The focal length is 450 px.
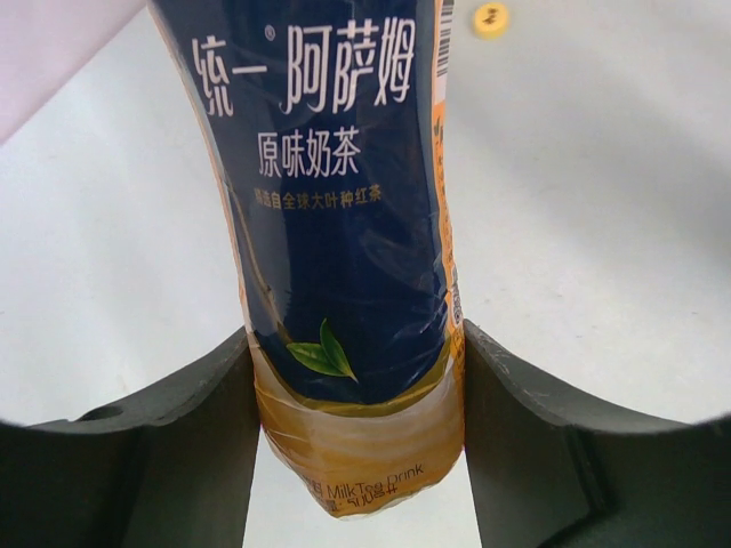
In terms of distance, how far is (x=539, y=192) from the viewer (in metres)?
0.362

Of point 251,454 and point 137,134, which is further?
point 137,134

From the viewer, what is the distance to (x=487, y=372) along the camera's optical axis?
105mm

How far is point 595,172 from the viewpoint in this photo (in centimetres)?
35.2

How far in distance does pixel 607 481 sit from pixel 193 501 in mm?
74

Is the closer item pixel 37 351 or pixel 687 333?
pixel 687 333

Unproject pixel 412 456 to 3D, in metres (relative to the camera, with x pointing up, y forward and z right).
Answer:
(-0.045, 0.113, 0.011)

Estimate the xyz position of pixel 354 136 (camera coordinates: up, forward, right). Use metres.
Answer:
(0.024, 0.075, -0.002)

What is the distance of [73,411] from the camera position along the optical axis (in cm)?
46.7

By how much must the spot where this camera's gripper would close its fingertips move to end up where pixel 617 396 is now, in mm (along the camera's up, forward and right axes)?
(-69, 172, 182)

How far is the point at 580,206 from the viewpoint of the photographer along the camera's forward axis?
0.351 metres

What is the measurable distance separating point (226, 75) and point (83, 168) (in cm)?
56.5

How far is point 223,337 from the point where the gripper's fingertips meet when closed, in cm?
31.4

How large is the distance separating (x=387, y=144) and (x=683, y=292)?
13.03 inches

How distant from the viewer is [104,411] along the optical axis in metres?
0.080

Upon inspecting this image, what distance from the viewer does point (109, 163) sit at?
0.516m

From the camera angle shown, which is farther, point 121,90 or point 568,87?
point 121,90

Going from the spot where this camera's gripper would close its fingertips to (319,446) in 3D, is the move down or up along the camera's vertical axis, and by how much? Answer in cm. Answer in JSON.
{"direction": "down", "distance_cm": 2.3}

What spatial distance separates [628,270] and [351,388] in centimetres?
30.8

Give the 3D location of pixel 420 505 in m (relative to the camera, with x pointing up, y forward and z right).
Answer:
(-0.179, 0.349, 0.040)

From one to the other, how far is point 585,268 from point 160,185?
0.431 meters

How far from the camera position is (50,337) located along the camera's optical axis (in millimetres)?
495

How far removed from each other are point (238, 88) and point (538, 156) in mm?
345

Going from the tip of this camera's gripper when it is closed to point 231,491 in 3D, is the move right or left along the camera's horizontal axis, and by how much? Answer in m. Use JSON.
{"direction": "left", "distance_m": 0.032}

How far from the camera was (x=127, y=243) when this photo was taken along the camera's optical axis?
48.6 cm

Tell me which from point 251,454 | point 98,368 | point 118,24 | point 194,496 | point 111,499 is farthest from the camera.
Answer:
point 118,24

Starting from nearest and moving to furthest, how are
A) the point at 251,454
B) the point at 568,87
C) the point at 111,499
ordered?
the point at 111,499 < the point at 251,454 < the point at 568,87
